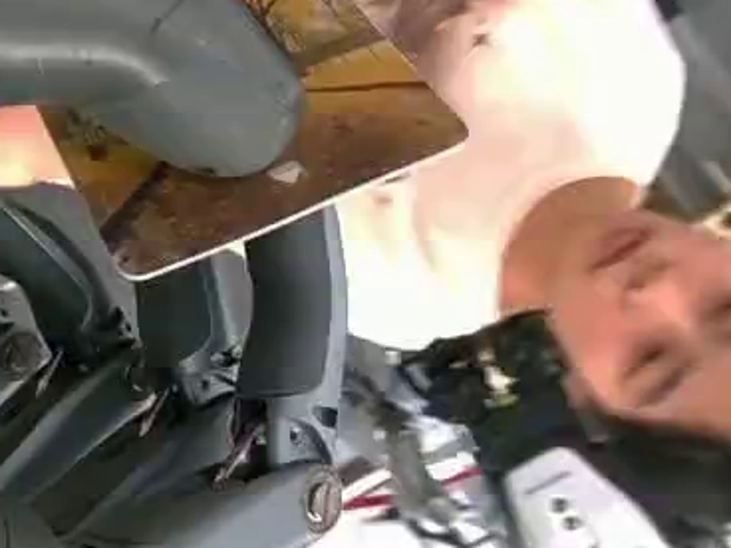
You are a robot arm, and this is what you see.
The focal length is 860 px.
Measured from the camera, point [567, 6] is seventy-six centimetres away.
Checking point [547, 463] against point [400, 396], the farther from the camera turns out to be point [400, 396].
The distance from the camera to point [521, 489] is one hundred sixty-two centimetres.
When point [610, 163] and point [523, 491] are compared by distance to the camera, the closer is point [610, 163].
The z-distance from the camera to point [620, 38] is seventy-seven centimetres.
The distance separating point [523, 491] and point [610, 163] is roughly ninety-nine centimetres.
